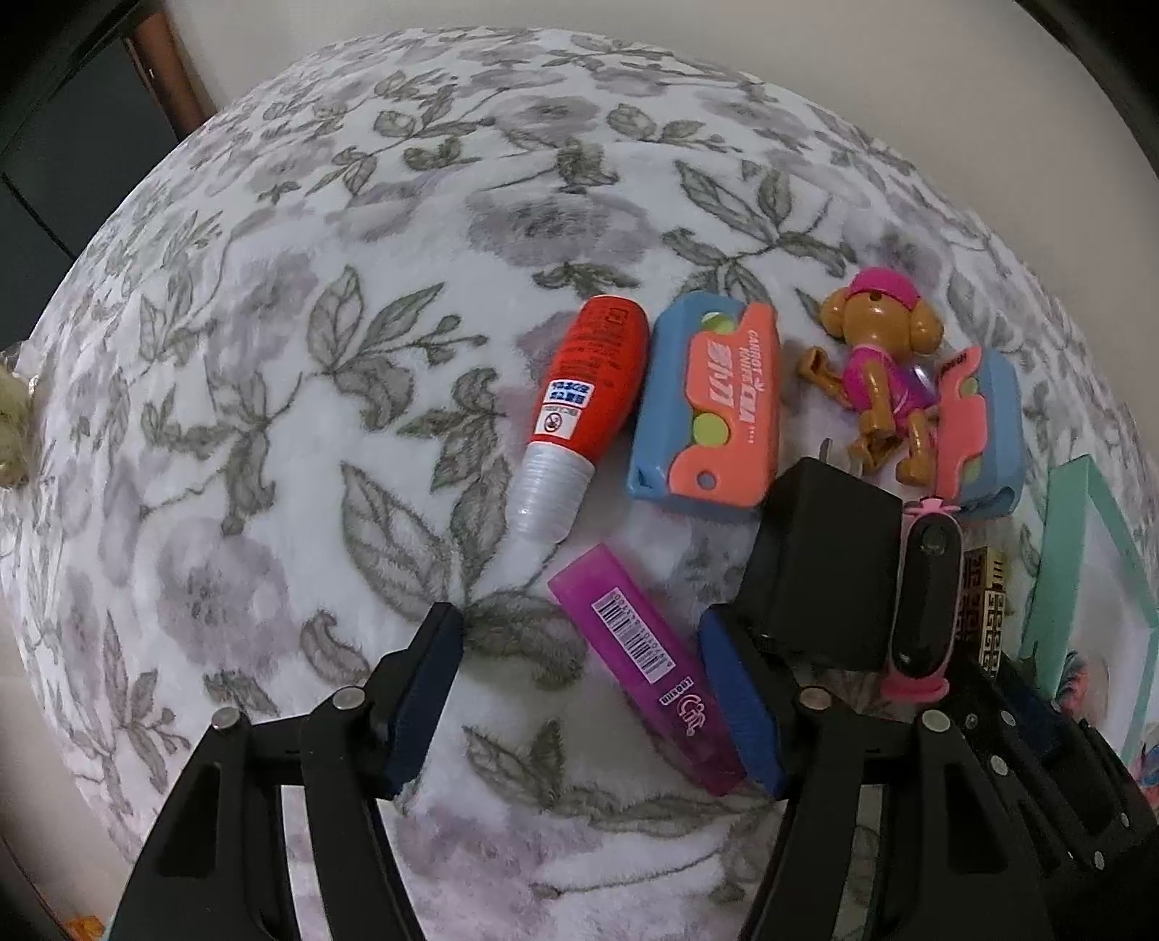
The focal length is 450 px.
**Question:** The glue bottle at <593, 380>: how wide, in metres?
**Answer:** It measures about 0.022 m.

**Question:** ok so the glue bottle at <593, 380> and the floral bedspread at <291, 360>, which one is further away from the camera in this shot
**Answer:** The floral bedspread is the farther one.

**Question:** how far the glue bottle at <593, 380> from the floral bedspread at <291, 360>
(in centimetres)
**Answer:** Close to 11.8 cm.

